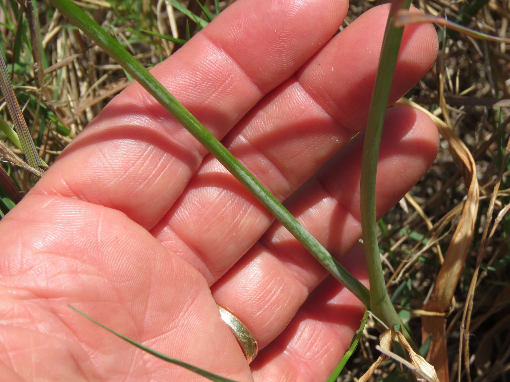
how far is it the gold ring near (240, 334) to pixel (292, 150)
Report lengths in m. They're about 0.060 m apart.
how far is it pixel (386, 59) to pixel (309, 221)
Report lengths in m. They're about 0.072 m apart.
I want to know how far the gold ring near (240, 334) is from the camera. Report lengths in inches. I'd say 8.2 in.
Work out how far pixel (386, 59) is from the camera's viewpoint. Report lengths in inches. It's about 6.2 in away.
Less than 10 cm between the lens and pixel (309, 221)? No
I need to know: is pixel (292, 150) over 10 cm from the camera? Yes
